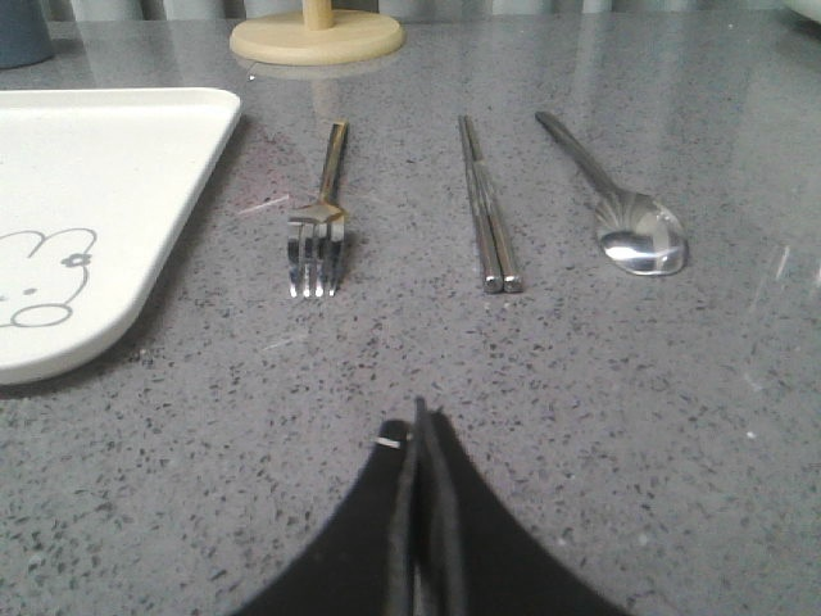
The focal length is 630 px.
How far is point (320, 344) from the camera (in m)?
0.217
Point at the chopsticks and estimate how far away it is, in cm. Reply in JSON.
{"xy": [488, 212], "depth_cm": 28.5}
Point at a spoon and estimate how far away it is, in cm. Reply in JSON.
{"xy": [616, 193], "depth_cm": 30.4}
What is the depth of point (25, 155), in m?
0.350
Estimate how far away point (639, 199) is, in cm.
29.8
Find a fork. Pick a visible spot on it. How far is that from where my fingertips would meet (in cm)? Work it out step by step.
Where the fingertips would meet: at (422, 466), depth ≈ 11.7 cm
Fork: at (322, 218), depth ≈ 26.5 cm
Ahead = object depth − fingertip depth = 26.5 − 11.7 = 14.8 cm
Right of the fingertips ≈ -3.8 cm
Down from the fingertips ≈ -6.3 cm
Total distance = √(ahead² + right² + down²) = √(14.8² + (-3.8)² + (-6.3)²) = 16.5 cm
